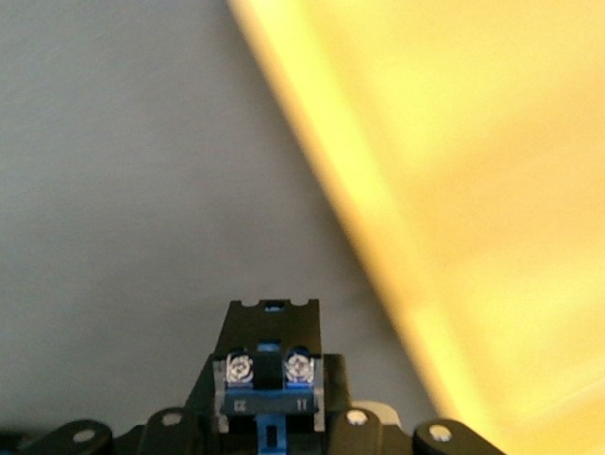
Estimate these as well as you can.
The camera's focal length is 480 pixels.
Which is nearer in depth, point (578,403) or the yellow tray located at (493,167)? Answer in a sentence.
The nearer one is the yellow tray located at (493,167).

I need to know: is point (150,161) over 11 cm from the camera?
Yes

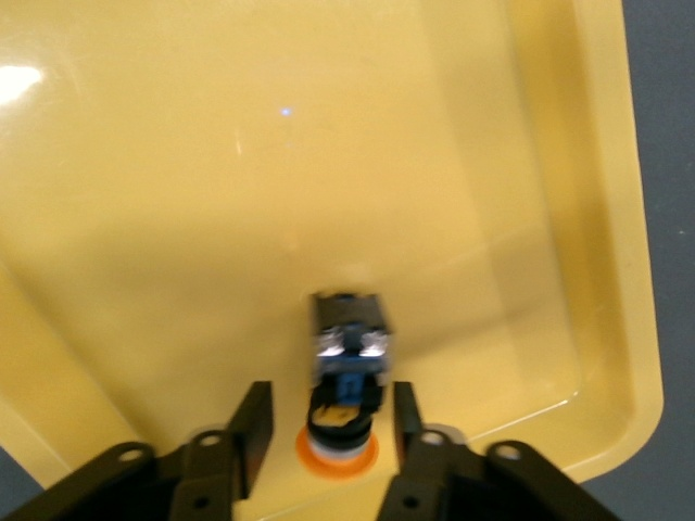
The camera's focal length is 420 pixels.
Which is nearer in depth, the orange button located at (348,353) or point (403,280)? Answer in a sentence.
The nearer one is the orange button located at (348,353).

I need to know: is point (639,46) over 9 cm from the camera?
Yes

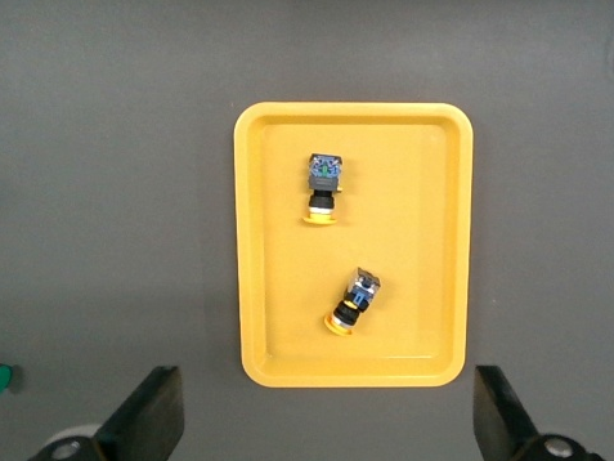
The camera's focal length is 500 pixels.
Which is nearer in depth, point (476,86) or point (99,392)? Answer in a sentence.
The nearer one is point (476,86).

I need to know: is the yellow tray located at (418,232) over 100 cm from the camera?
No

